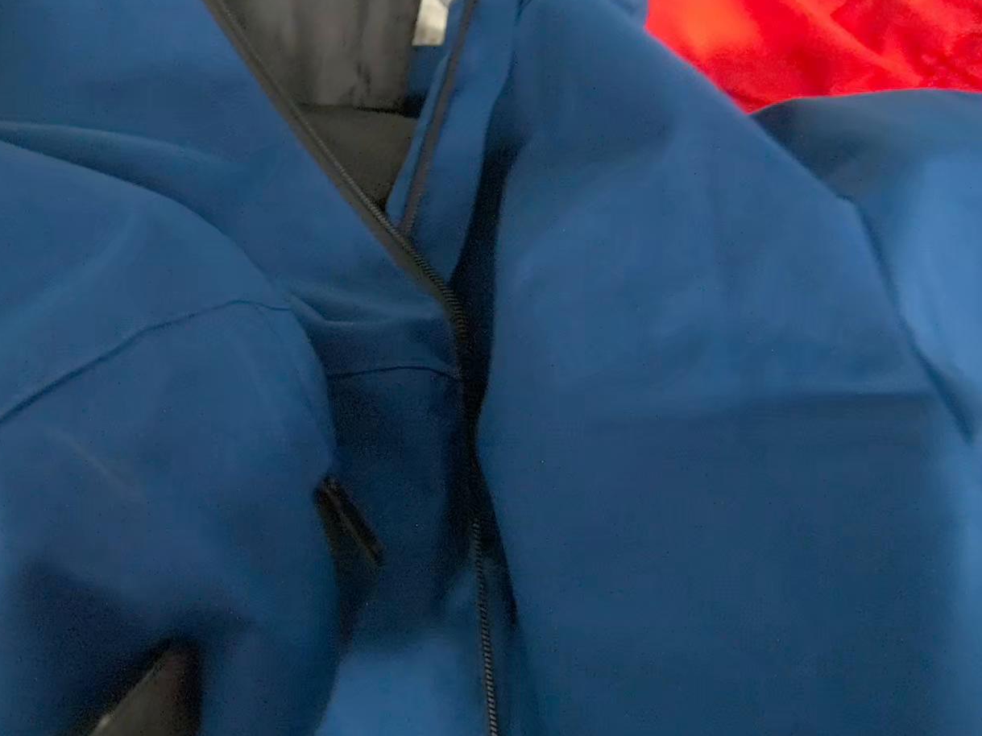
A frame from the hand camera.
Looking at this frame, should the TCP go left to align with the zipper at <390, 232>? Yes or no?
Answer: yes
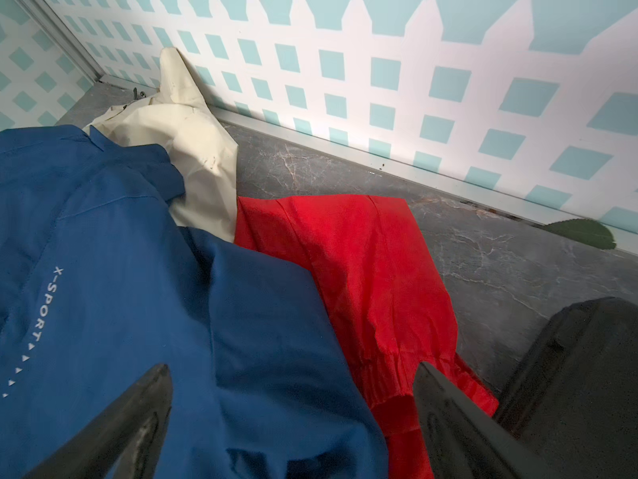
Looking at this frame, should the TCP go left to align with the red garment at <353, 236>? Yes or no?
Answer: no
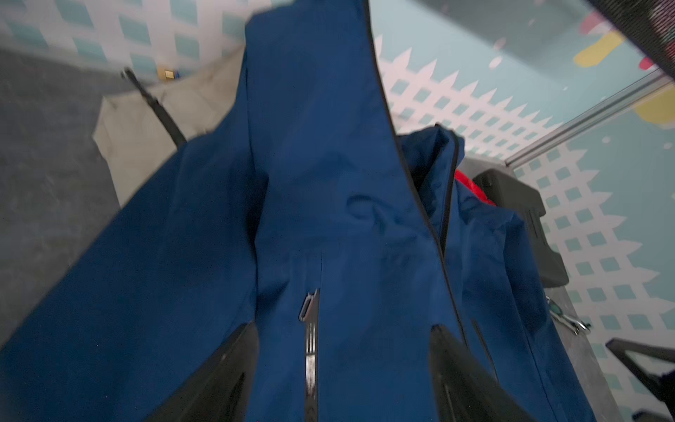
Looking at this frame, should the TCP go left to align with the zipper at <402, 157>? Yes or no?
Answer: no
